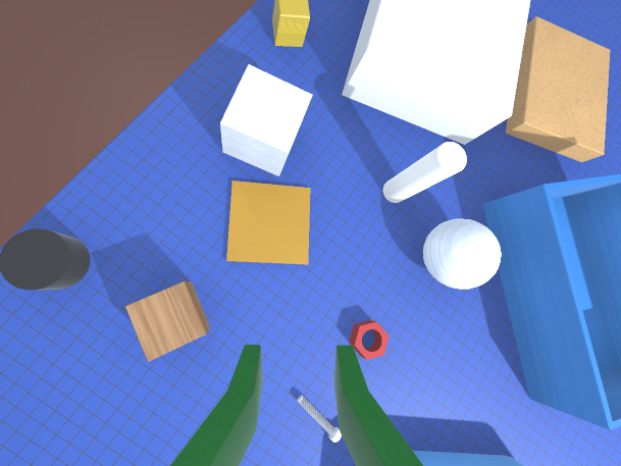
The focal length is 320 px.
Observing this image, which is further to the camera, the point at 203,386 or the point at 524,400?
the point at 524,400

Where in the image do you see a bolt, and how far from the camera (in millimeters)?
(320, 419), 242 millimeters

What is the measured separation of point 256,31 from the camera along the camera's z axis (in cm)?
28.7

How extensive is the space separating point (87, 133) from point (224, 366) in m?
1.039

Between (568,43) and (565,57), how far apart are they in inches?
0.73

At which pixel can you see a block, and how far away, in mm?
(168, 319), 202 mm

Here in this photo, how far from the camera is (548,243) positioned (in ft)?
0.835

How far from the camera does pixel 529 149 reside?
335mm

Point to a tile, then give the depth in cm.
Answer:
[268,223], 25.9 cm

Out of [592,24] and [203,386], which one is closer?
[203,386]

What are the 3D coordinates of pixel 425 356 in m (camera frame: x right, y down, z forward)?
(0.097, 0.104, 0.276)

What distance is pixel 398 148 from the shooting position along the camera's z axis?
0.301m

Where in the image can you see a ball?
[462,253]

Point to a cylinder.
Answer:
[426,171]

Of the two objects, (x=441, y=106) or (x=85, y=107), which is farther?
(x=85, y=107)

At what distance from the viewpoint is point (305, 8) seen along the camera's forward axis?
0.261 m

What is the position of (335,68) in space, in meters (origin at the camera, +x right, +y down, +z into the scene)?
(0.023, -0.152, 0.299)

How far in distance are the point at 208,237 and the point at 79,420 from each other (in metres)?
0.148

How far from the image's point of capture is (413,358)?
10.74 inches

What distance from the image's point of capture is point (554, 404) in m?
0.269

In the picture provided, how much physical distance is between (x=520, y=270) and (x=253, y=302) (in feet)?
0.747

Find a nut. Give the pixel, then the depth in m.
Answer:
(377, 343), 0.261 m

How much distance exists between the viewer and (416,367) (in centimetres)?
27.2
